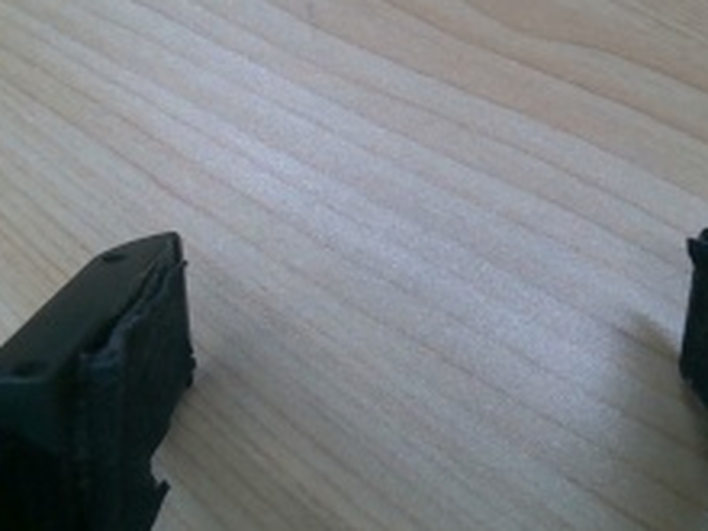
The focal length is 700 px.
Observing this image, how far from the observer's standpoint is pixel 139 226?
0.126m

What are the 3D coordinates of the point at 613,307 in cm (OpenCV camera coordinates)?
(4.4, 0.7, 11.7)

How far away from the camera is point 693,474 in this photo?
0.106m

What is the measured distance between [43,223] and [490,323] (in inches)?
3.16

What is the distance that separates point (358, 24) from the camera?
143mm

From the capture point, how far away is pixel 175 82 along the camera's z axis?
0.138 metres

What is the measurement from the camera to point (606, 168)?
0.127m

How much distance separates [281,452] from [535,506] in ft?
0.127

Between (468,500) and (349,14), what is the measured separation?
0.098 m

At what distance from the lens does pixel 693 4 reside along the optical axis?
0.141 meters

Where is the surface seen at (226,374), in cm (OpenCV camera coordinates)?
(-2.0, 1.7, 11.4)

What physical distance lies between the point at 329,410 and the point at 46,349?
0.054 m

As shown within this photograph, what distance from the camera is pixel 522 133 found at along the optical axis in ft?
0.430

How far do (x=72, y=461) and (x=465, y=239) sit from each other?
7.6cm

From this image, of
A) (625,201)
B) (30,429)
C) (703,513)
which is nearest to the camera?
(30,429)

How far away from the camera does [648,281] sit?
118 millimetres

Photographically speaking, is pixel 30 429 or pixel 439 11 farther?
pixel 439 11

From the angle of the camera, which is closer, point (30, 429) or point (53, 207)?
point (30, 429)

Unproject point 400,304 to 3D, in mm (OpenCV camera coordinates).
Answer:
(8, 6, 118)

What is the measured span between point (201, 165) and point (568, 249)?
0.068 meters

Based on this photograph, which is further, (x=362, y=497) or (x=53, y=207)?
(x=53, y=207)

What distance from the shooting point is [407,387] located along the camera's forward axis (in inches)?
4.42

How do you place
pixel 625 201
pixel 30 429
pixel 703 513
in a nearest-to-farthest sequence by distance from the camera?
pixel 30 429 → pixel 703 513 → pixel 625 201
